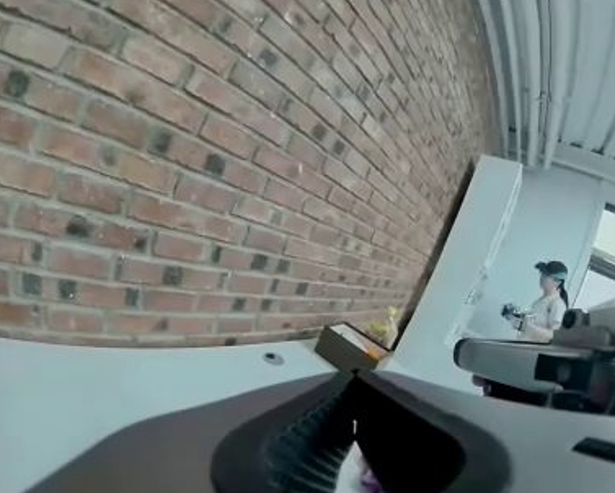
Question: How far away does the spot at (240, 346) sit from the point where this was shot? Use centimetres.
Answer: Approx. 63.0 centimetres.

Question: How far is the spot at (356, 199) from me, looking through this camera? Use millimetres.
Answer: Approx. 763 millimetres.

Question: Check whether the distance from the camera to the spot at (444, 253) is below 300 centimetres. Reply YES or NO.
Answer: YES.

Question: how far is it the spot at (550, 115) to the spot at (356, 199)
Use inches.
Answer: Approx. 75.7 inches.

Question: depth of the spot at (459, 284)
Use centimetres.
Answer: Approx. 122.6 centimetres.

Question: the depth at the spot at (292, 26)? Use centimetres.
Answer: Approx. 42.5 centimetres.

